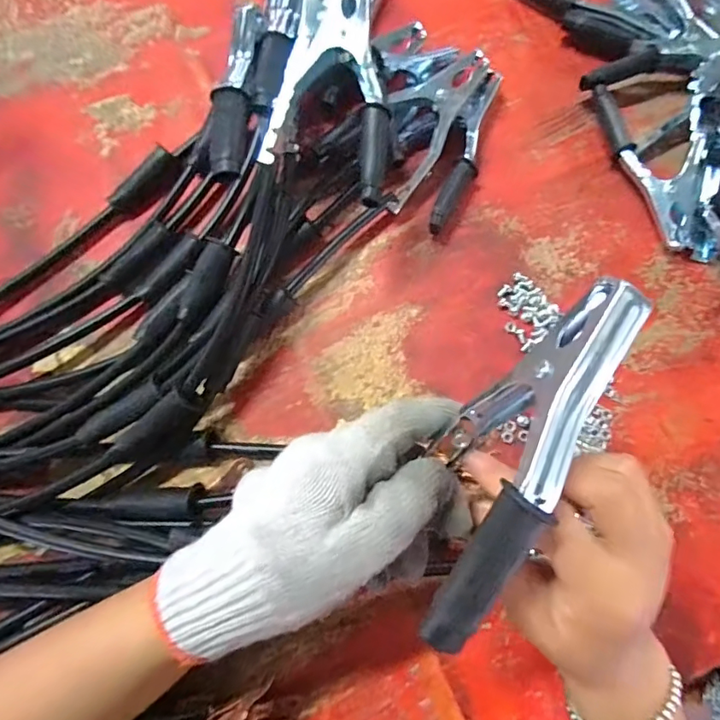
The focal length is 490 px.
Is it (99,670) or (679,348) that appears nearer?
(99,670)

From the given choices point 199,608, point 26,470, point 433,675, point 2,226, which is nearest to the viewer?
point 199,608

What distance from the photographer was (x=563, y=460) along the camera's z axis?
0.172m

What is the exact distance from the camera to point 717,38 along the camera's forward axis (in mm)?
353

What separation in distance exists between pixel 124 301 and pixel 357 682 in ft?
1.020

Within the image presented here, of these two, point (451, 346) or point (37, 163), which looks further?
point (37, 163)

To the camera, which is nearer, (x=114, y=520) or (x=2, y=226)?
(x=114, y=520)

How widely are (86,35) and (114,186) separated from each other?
16.2 centimetres

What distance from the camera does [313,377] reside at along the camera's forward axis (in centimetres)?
37.2

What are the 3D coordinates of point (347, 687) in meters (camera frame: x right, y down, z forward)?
(-0.004, 0.208, 0.329)

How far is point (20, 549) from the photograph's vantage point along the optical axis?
37.4 centimetres

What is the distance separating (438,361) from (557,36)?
1.025 ft

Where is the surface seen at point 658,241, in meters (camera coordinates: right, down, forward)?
(0.240, -0.096, 0.357)

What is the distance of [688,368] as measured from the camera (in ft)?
1.116

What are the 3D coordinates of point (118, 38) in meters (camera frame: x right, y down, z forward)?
(-0.210, -0.288, 0.449)

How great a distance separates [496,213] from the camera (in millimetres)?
377

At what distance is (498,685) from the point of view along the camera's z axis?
0.319 metres

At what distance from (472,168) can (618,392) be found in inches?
8.07

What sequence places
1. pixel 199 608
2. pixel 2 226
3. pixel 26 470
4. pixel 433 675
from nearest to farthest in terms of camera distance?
1. pixel 199 608
2. pixel 433 675
3. pixel 26 470
4. pixel 2 226

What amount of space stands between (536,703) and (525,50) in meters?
0.502

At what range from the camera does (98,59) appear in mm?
449

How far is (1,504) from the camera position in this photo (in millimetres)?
361

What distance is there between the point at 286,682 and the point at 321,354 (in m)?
0.214
